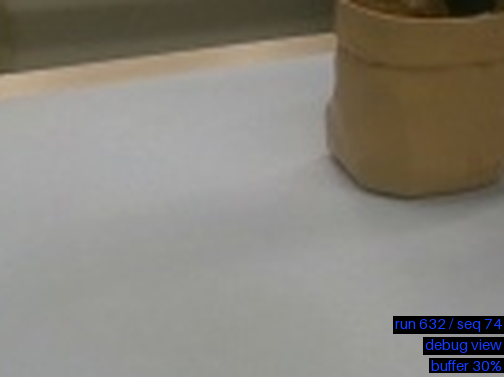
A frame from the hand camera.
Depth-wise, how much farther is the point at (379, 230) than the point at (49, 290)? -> 4.4 cm
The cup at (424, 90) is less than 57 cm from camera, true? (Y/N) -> Y
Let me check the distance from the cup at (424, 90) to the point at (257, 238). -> 9.0 cm
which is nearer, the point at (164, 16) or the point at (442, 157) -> the point at (442, 157)
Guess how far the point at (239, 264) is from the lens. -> 29.5 cm
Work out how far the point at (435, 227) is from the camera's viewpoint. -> 32.4 cm
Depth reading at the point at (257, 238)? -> 31.1 cm
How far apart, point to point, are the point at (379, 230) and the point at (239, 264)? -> 6.2 cm
